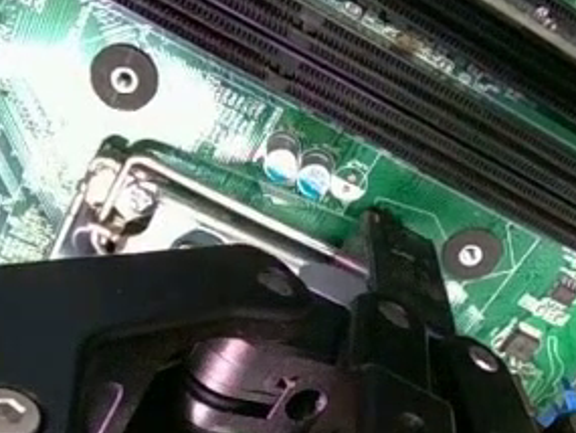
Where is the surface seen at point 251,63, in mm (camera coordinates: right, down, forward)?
(-6, -26, 141)

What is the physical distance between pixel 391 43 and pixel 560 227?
4.9cm

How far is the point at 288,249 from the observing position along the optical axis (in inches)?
6.31

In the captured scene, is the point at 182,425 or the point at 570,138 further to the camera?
the point at 570,138

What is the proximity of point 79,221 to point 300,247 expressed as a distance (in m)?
0.043

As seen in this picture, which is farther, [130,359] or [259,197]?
[259,197]

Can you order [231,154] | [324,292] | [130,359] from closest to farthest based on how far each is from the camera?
1. [130,359]
2. [324,292]
3. [231,154]

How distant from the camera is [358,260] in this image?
0.150m

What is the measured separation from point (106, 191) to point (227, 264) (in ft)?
0.157

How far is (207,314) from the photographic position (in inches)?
4.00

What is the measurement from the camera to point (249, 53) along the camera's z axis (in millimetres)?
141

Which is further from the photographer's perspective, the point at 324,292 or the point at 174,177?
the point at 174,177

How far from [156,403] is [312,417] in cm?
2.4

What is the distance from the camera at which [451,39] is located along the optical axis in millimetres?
141

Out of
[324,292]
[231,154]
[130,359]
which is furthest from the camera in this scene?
[231,154]

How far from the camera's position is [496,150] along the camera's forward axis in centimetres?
14.9

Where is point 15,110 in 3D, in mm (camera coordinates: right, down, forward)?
(-50, -19, 151)

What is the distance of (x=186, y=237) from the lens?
158mm

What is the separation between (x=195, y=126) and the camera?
15.2 cm

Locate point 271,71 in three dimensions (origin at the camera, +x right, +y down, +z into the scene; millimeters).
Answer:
(-3, -24, 142)

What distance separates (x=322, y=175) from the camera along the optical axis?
0.155 m

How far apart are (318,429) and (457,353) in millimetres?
33

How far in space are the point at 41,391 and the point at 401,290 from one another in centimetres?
7.7
